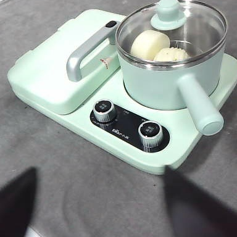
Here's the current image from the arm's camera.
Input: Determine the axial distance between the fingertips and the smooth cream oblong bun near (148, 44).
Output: approx. 32.7 cm
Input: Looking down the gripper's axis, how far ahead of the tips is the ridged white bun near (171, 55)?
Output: approx. 30.3 cm
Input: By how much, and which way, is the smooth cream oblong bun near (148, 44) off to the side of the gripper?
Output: right 7.5 cm
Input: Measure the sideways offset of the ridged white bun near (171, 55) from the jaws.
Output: right 10.6 cm
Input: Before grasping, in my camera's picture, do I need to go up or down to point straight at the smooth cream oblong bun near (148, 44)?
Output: up
